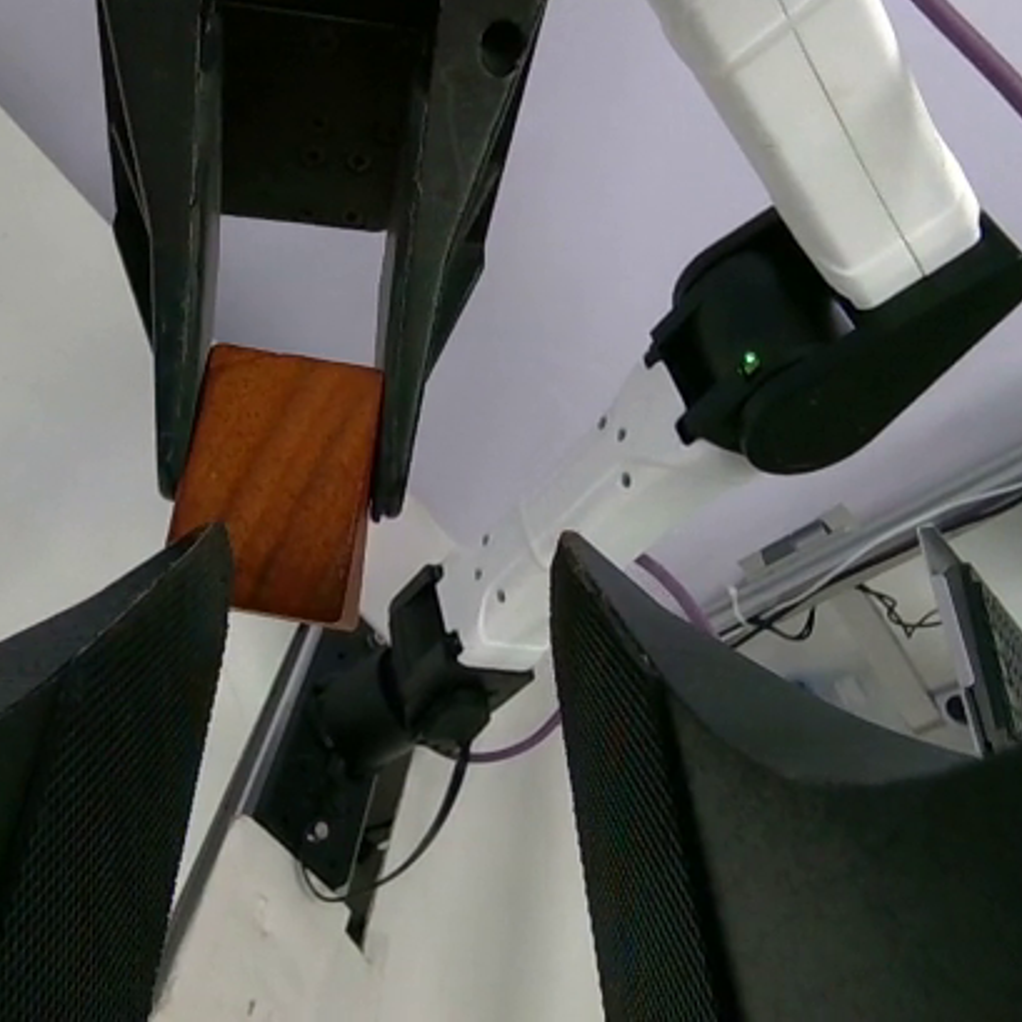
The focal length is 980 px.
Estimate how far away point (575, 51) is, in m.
0.687
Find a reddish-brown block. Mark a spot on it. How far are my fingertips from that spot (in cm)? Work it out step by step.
Where the fingertips would meet: at (382, 544), depth ≈ 14.9 cm
Reddish-brown block: at (283, 441), depth ≈ 15.7 cm
Forward = object depth − fingertip depth = 15.7 − 14.9 = 0.8 cm
Right of the fingertips ≈ -1.6 cm
Down from the fingertips ≈ -1.6 cm
Distance = √(forward² + right² + down²) = √(0.8² + (-1.6)² + (-1.6)²) = 2.4 cm
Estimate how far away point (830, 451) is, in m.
0.401
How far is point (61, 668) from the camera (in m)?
0.089
